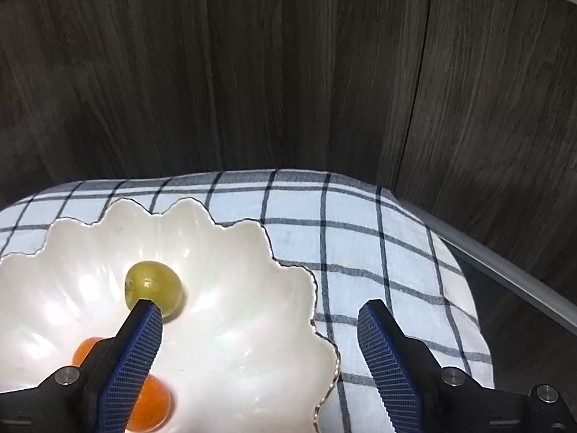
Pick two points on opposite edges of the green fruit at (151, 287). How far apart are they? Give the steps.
Actual size: about 4.9 cm
Opposite edges: (124, 279), (184, 298)
Size in the image = sqrt((184 - 124)^2 + (298 - 279)^2) = 63 px
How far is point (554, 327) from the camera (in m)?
0.325
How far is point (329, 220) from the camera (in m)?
0.362
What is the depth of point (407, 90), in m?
0.364
